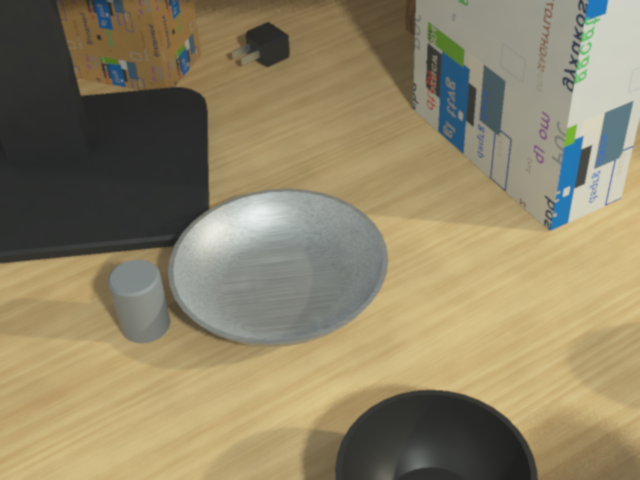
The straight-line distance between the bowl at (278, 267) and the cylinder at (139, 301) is 9.6 centimeters.
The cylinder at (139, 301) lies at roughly 52.6 centimeters from the camera.
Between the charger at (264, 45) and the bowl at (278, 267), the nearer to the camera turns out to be the bowl.
